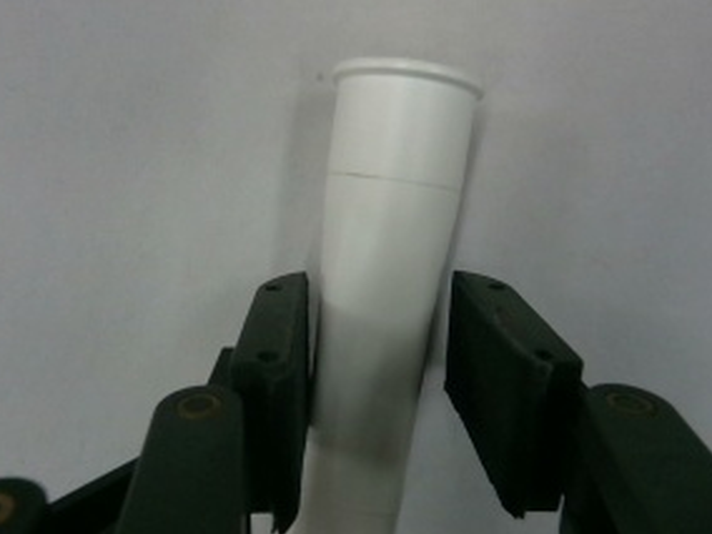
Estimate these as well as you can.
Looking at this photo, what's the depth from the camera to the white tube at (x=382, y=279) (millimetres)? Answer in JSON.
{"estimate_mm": 86}
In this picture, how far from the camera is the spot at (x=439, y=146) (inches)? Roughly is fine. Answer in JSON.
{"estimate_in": 3}
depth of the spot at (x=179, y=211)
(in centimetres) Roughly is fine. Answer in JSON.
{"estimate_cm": 13}
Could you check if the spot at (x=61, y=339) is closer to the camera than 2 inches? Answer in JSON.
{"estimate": false}
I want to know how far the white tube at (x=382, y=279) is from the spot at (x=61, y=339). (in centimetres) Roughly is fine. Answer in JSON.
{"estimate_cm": 9}
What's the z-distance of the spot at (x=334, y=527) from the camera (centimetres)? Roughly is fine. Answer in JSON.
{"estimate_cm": 10}
